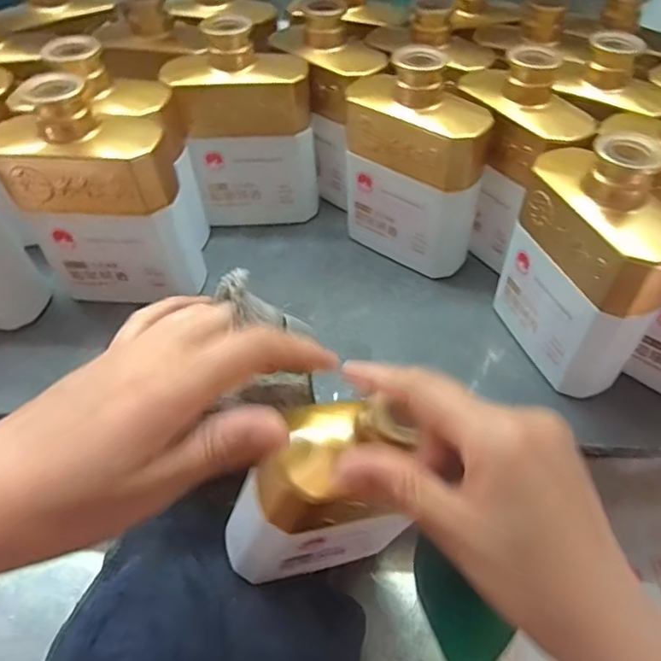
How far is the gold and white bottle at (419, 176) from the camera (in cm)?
42.3
